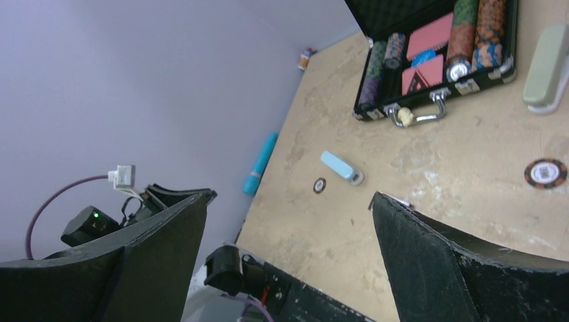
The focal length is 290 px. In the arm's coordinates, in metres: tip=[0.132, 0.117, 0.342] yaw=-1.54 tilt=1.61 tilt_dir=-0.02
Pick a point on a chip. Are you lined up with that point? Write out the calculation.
Chip: pixel (546, 170)
Going straight down, the gripper lands: below the picture
Gap right in the picture ~ 0.107 m
Gap up in the picture ~ 0.157 m
Picture right, in the arm's axes = (cos(yaw), sin(yaw)) = (cos(-1.54), sin(-1.54)) = (0.031, -1.000)
Picture up, in the arm's axes = (-sin(yaw), cos(yaw)) = (1.000, 0.031)
Move = gap right * picture right + gap up * picture up = 0.107 * (0.031, -1.000) + 0.157 * (1.000, 0.031) = (0.160, -0.102) m
Target = tip + move = (0.132, 0.117) + (0.160, -0.102) = (0.292, 0.015) m
Distance to move = sqrt(0.160**2 + (-0.102)**2) = 0.190 m
Lined up (within 0.02 m)? 0.190 >= 0.02, so no
